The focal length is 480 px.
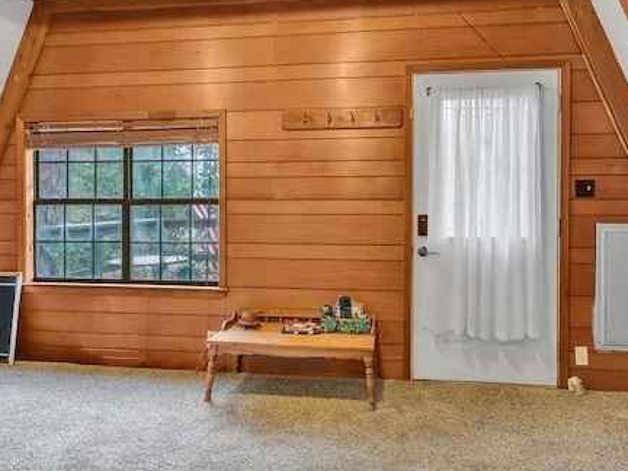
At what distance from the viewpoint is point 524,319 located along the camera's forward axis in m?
2.73

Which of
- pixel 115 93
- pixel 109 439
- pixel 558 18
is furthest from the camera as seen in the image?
pixel 115 93

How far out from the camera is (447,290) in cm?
283

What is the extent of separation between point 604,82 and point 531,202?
75cm

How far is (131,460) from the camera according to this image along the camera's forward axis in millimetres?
2097

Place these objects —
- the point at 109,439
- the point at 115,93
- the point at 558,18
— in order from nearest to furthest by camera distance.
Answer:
the point at 109,439 < the point at 558,18 < the point at 115,93

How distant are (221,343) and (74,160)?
1763mm

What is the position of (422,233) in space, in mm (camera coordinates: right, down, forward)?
(652, -15, 2870)

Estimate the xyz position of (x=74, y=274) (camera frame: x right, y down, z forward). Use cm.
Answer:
(-165, 26, 343)

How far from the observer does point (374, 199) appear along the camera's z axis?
9.63 ft

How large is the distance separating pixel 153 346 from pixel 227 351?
0.83m

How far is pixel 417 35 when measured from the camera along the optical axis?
2835 millimetres

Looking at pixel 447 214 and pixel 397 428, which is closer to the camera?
pixel 397 428

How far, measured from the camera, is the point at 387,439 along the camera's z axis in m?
2.21

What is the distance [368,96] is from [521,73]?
2.94 ft

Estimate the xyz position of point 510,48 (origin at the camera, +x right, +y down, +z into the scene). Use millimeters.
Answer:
(1151, -1091, 2741)

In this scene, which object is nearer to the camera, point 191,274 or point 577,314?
point 577,314

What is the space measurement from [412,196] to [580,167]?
97 cm

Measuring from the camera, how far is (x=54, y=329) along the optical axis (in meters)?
3.37

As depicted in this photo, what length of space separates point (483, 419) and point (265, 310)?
1387 mm

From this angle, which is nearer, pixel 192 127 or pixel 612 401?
pixel 612 401

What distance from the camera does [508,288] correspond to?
2.73 m

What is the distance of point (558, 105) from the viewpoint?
270 cm
